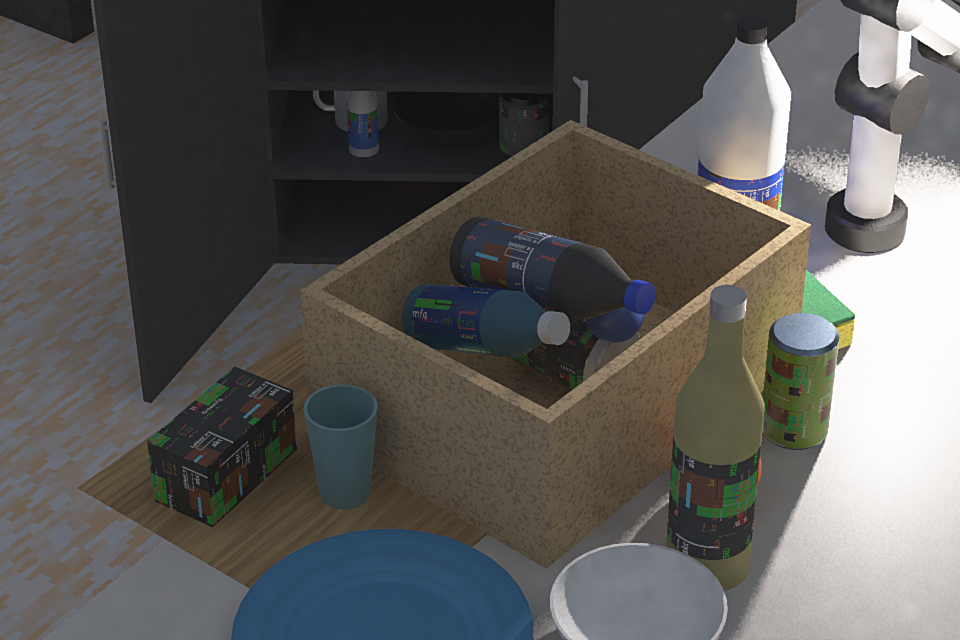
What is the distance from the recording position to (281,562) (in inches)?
75.81

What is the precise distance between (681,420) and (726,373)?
0.06 metres

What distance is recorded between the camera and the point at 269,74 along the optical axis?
3483 millimetres

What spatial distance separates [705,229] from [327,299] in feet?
1.36

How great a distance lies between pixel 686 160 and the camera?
2.50 meters

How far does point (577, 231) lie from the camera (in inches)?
90.34

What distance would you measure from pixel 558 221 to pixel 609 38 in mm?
989

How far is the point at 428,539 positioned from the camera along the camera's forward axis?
6.401ft

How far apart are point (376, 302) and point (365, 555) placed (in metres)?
0.27

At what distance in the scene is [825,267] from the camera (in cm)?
232.3

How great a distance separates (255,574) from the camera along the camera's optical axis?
1939 millimetres

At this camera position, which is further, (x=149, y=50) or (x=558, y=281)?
(x=149, y=50)

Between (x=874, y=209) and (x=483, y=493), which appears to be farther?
(x=874, y=209)

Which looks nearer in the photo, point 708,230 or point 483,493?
point 483,493

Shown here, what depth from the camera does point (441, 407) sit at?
6.353 ft

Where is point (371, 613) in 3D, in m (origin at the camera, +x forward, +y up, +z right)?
(1.892, -0.259, -0.096)

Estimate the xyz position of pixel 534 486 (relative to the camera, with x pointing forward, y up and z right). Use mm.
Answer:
(1898, -147, 48)

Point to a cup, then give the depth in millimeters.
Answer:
(342,443), 1950 millimeters

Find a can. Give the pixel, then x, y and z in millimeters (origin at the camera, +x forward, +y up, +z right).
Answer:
[799,380], at (2022, -57, 301)
